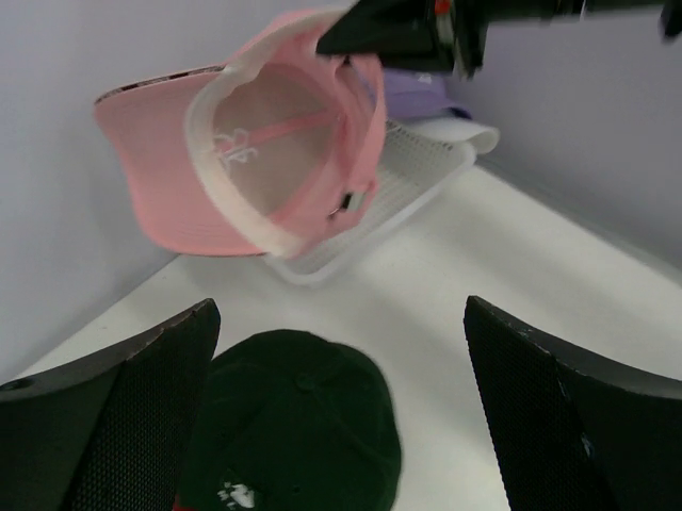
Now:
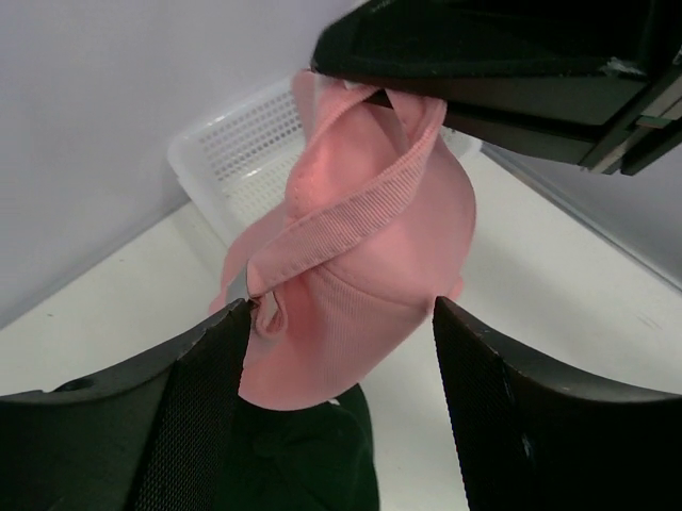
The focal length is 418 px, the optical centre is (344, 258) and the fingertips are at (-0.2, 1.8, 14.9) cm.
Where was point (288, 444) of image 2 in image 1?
[322, 384]
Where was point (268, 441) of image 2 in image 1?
[306, 379]
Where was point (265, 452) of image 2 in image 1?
[306, 386]
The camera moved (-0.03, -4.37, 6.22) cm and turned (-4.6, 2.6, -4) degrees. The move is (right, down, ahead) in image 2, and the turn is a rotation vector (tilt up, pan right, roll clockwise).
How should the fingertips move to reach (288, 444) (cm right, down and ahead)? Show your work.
Match in image 1: (322, 384)
Lens distortion: small
Without the rotation = (322, 384) rotated by (4.6, -2.6, 4) degrees = (296, 346)
Parallax in y = 346 - 444 = -98 px
Pixels from centre = 346 - 258 = 88 px
Depth = (focal length * move down - pixels from centre * move ahead) / parallax = (418 * (-4.37) - 88 * 6.22) / (-98) = (-1826.66 - 547.36) / (-98) = -2374.02 / (-98) = 24.2 cm
Right of the camera = (x - centre x) * depth / focal length = (288 - 344) * 24.2 / 418 = -3.2 cm
Down from the camera = (y - centre y) * depth / focal length = (444 - 258) * 24.2 / 418 = 10.8 cm
From the fingertips = (right, down, depth) - fingertips = (-3.2, 10.8, 24.2) - (-0.2, 1.8, 14.9) = (-3.0, 9.0, 9.3) cm
Between the fingers? no
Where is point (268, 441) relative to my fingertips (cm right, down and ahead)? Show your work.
Match in image 1: (306, 379)
Lens distortion: small
Without the rotation = (306, 379) rotated by (4.6, -2.6, 4) degrees = (281, 340)
Parallax in y = 340 - 441 = -101 px
Pixels from centre = 340 - 258 = 82 px
Depth = (focal length * move down - pixels from centre * move ahead) / parallax = (418 * (-4.37) - 82 * 6.22) / (-101) = (-1826.66 - 510.04) / (-101) = -2336.7 / (-101) = 23.1 cm
Right of the camera = (x - centre x) * depth / focal length = (268 - 344) * 23.1 / 418 = -4.2 cm
Down from the camera = (y - centre y) * depth / focal length = (441 - 258) * 23.1 / 418 = 10.1 cm
From the fingertips = (right, down, depth) - fingertips = (-4.2, 10.1, 23.1) - (-0.2, 1.8, 14.9) = (-4.0, 8.3, 8.2) cm
Between the fingers? no
